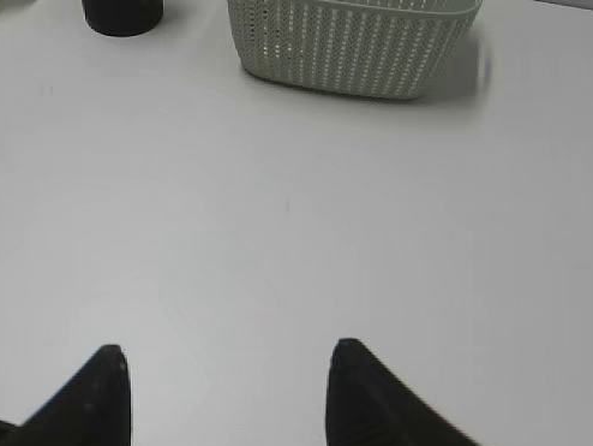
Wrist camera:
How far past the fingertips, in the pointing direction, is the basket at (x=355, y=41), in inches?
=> 15.4 in.
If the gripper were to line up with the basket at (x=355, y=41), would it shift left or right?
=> I'm going with right.
